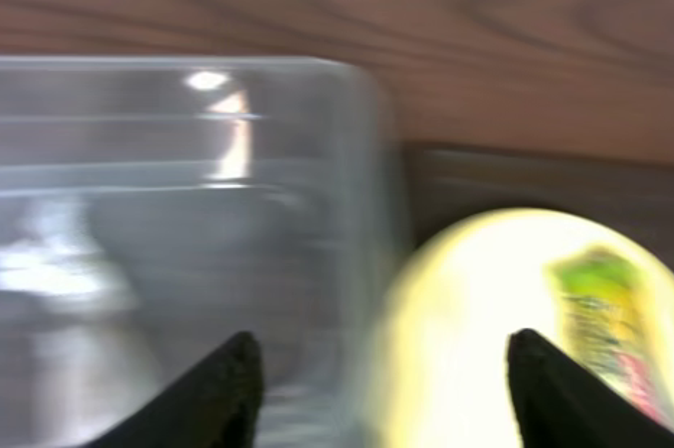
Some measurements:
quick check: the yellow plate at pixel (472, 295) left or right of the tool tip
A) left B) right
B

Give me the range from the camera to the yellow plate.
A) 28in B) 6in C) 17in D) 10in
D

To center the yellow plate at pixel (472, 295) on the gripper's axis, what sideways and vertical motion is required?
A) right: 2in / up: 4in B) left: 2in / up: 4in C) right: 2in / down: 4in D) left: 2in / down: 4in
C

